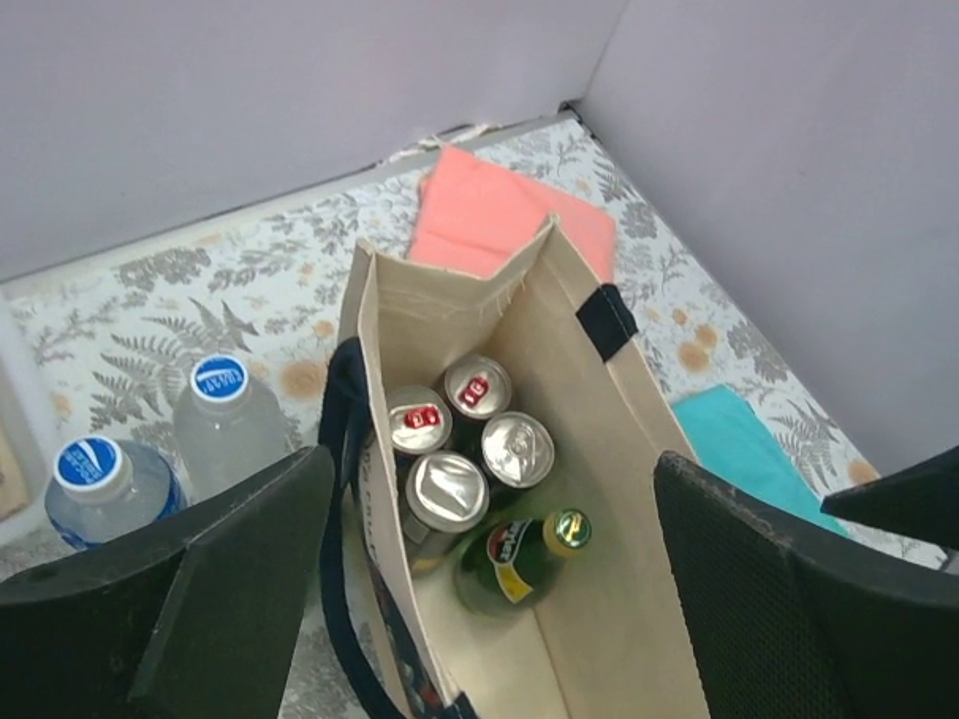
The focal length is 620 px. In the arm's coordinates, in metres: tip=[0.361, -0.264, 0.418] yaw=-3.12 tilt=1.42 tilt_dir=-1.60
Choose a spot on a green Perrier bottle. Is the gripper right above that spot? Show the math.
Green Perrier bottle: at (511, 563)
Spot straight below the gripper: (381, 601)
Error right in the image ≈ 0.096 m
Error up in the image ≈ 0.049 m
Image right, in the arm's axes = (cos(yaw), sin(yaw)) = (cos(-3.12), sin(-3.12)) = (-1.000, -0.022)
Image up, in the arm's axes = (-sin(yaw), cos(yaw)) = (0.022, -1.000)
Move = error right · image right + error up · image up = 0.096 · (-1.000, -0.022) + 0.049 · (0.022, -1.000) = (-0.095, -0.051) m
New position = tip + move = (0.361, -0.264) + (-0.095, -0.051) = (0.266, -0.315) m
Length of the move = √((-0.095)² + (-0.051)²) = 0.108 m
Lined up (within 0.02 m)? 0.108 ≥ 0.02, so no
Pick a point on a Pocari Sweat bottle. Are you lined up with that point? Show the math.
Pocari Sweat bottle: at (227, 415)
Spot straight below the gripper: (381, 601)
Error right in the image ≈ -0.091 m
Error up in the image ≈ 0.098 m
Image right, in the arm's axes = (cos(yaw), sin(yaw)) = (cos(-3.12), sin(-3.12)) = (-1.000, -0.022)
Image up, in the arm's axes = (-sin(yaw), cos(yaw)) = (0.022, -1.000)
Move = error right · image right + error up · image up = -0.091 · (-1.000, -0.022) + 0.098 · (0.022, -1.000) = (0.093, -0.096) m
New position = tip + move = (0.361, -0.264) + (0.093, -0.096) = (0.454, -0.360) m
Length of the move = √(0.093² + (-0.096)²) = 0.134 m
Lined up (within 0.02 m)? 0.134 ≥ 0.02, so no
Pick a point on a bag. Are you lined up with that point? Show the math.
Bag: at (586, 677)
Spot straight below the gripper: (381, 601)
Error right in the image ≈ 0.185 m
Error up in the image ≈ -0.011 m
Image right, in the arm's axes = (cos(yaw), sin(yaw)) = (cos(-3.12), sin(-3.12)) = (-1.000, -0.022)
Image up, in the arm's axes = (-sin(yaw), cos(yaw)) = (0.022, -1.000)
Move = error right · image right + error up · image up = 0.185 · (-1.000, -0.022) + (-0.011) · (0.022, -1.000) = (-0.185, 0.007) m
New position = tip + move = (0.361, -0.264) + (-0.185, 0.007) = (0.176, -0.257) m
Length of the move = √((-0.185)² + 0.007²) = 0.185 m
Lined up (within 0.02 m)? 0.185 ≥ 0.02, so no
